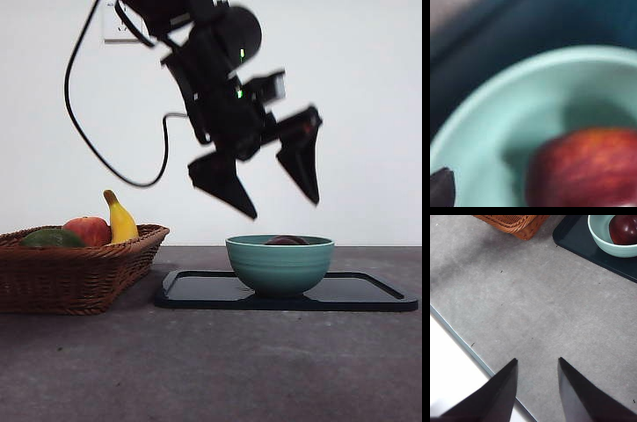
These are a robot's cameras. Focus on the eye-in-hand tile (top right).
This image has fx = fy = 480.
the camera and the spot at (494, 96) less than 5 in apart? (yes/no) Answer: No.
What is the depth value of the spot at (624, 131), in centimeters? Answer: In camera coordinates, the spot at (624, 131) has a depth of 18.9 cm.
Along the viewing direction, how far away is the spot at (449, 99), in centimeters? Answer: In camera coordinates, the spot at (449, 99) has a depth of 22.5 cm.
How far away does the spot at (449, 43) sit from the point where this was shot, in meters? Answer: From the viewpoint of this photo, the spot at (449, 43) is 0.230 m away.
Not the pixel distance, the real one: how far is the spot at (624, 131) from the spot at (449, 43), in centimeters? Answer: The vector from the spot at (624, 131) to the spot at (449, 43) has a length of 9.4 cm.
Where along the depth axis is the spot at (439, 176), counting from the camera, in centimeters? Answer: The camera sees the spot at (439, 176) at a depth of 12.3 cm.
